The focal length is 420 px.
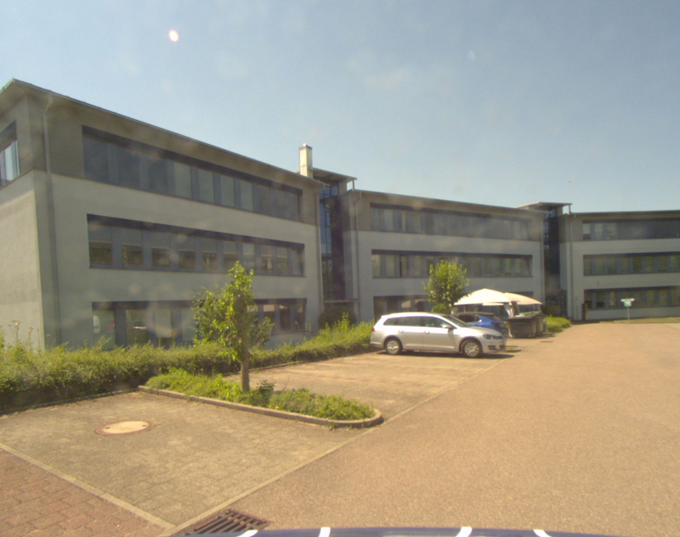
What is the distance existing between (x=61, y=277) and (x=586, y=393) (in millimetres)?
15700

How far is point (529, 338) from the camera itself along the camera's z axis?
66.3ft

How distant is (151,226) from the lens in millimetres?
17123

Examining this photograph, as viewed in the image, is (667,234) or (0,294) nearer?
(0,294)

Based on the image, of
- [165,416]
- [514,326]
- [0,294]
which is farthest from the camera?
[514,326]

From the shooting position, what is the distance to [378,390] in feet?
27.6

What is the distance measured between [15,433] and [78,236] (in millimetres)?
10867

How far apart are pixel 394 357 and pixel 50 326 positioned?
11.7 meters

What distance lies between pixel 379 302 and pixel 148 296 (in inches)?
737

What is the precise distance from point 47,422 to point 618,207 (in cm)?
4530

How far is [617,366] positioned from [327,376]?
735cm

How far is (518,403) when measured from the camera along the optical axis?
6.92m

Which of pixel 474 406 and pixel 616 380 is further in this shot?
pixel 616 380

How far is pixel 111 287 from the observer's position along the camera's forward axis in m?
15.5

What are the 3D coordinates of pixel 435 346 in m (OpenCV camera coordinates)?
(3.08, 2.59, 13.51)

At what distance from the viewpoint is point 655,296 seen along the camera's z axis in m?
40.3

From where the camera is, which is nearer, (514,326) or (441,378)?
(441,378)

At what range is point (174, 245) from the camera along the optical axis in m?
18.0

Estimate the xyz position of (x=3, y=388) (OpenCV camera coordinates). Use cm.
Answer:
(-530, 189, 619)

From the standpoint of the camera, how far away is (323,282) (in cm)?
2608

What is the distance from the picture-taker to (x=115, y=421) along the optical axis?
620cm

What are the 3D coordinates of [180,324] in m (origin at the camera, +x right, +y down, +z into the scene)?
(-7.00, 2.48, 17.79)

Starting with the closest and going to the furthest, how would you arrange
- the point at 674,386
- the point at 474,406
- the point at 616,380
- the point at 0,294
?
the point at 474,406
the point at 674,386
the point at 616,380
the point at 0,294
